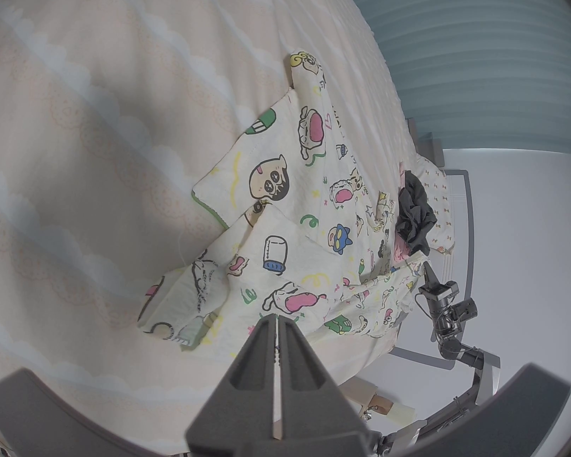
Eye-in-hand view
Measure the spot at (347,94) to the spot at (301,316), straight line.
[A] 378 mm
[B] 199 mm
A

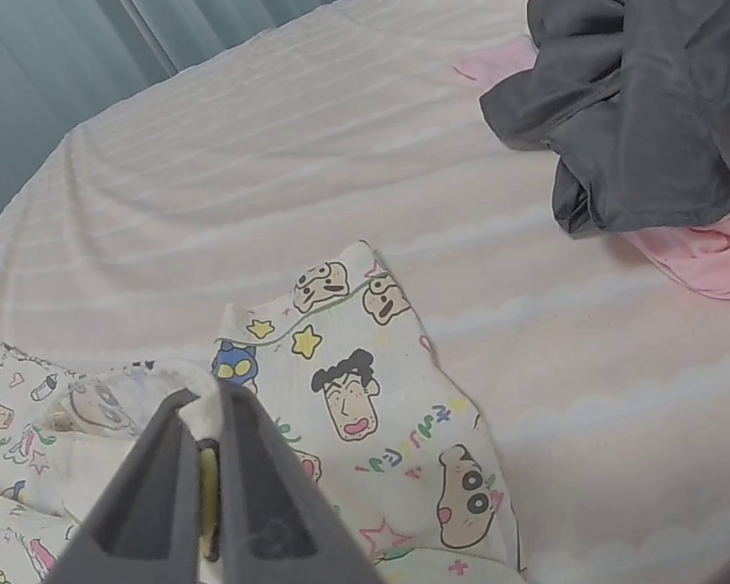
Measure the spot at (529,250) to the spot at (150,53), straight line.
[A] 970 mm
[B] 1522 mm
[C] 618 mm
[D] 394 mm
B

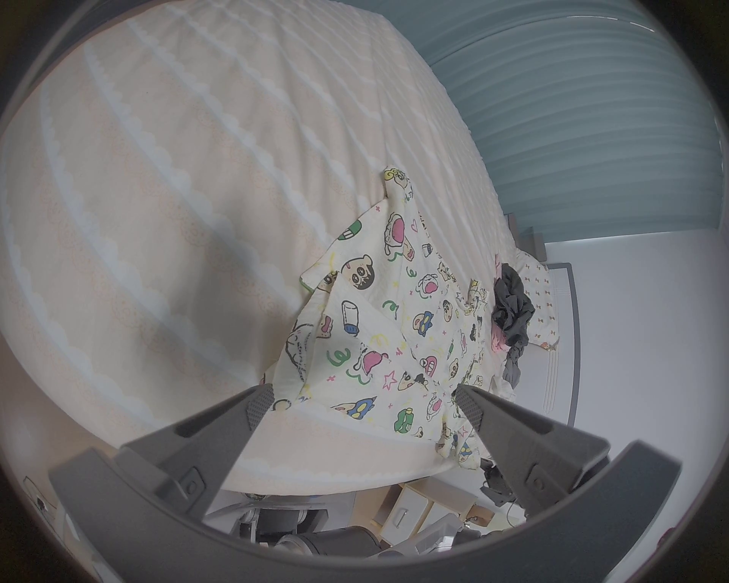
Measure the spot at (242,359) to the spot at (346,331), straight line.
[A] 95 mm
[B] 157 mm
A

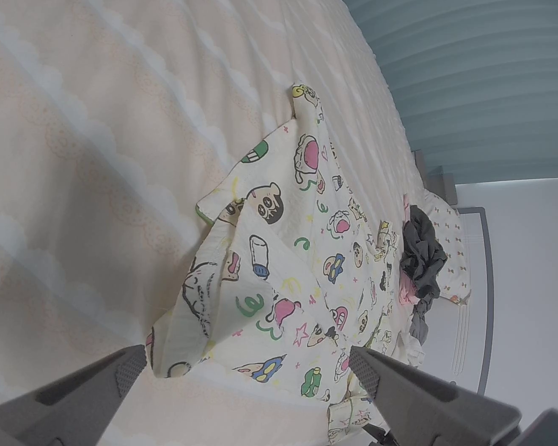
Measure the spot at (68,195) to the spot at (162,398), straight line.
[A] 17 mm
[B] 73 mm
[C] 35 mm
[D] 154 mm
D

